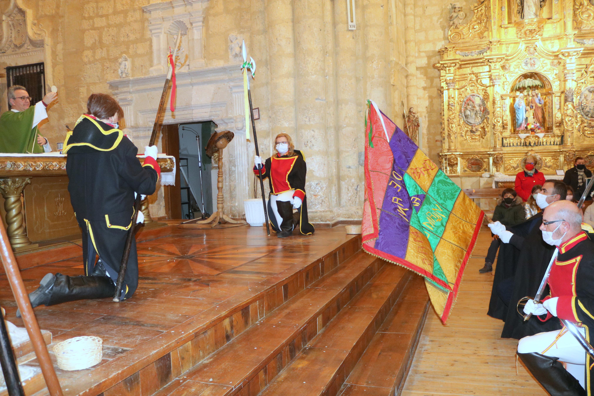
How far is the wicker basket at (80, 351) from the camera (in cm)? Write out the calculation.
Endpoints: (54, 353), (102, 345)
Actual size ≈ 22.6 cm
Apparent size = √((102 - 54)² + (353 - 345)²) = 49 px
Focal length ≈ 450 px
Distance from the camera = focal length · actual size / apparent size = 450 · 22.6 / 49 = 207.6 cm
